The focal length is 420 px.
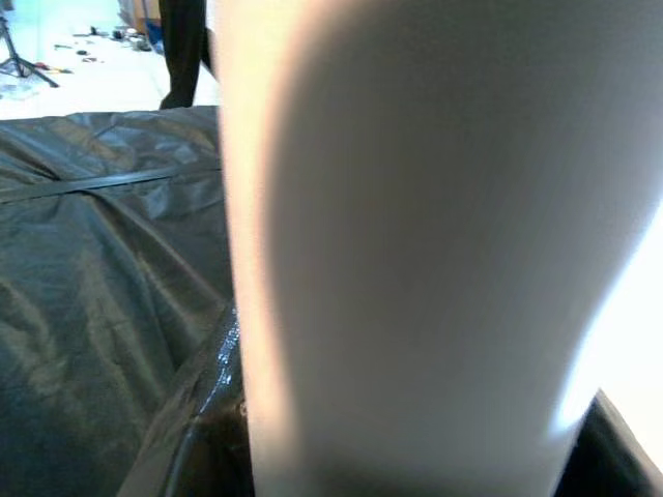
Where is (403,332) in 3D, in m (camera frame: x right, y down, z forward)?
(0.009, 0.011, 0.052)

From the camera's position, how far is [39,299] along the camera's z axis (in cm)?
21.4

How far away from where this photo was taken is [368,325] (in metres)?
0.052

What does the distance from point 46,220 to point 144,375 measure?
14.5 cm

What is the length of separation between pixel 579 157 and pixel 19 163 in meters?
0.383

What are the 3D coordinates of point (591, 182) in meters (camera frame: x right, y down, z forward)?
(0.028, -0.007, 0.046)

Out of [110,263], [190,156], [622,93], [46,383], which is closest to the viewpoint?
[622,93]

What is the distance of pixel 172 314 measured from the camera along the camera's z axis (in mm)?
223

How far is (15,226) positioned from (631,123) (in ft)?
1.016

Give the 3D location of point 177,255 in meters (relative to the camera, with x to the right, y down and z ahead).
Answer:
(-0.097, 0.007, 0.262)

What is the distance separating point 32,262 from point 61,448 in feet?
0.393

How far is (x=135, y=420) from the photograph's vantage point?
0.572 ft

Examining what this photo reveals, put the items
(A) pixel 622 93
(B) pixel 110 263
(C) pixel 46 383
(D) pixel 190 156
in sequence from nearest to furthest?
1. (A) pixel 622 93
2. (C) pixel 46 383
3. (B) pixel 110 263
4. (D) pixel 190 156

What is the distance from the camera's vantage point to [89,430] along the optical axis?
0.167m

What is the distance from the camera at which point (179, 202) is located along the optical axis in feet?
1.027

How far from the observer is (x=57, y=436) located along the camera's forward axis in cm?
16.3

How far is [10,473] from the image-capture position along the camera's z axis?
149 millimetres

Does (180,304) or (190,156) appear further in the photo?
(190,156)

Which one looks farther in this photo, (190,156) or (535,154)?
(190,156)

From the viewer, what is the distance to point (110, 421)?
0.172 m

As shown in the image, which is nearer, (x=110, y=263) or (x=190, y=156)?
(x=110, y=263)

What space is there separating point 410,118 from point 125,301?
0.723 feet

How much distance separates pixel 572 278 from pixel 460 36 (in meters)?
0.031
